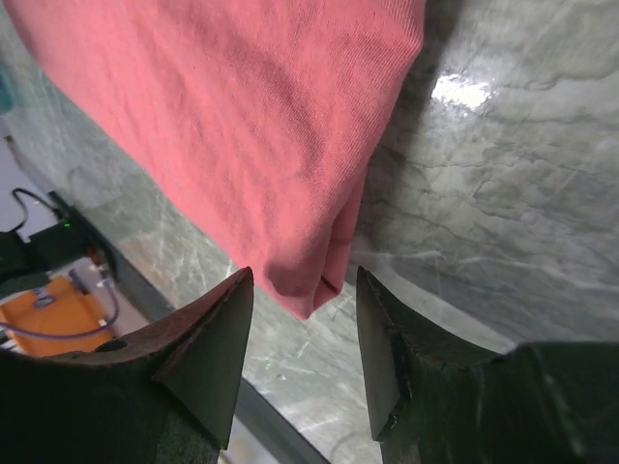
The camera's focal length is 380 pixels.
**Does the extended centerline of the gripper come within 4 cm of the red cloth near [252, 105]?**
No.

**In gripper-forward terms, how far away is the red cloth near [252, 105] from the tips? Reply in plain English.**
3.3 cm or so.

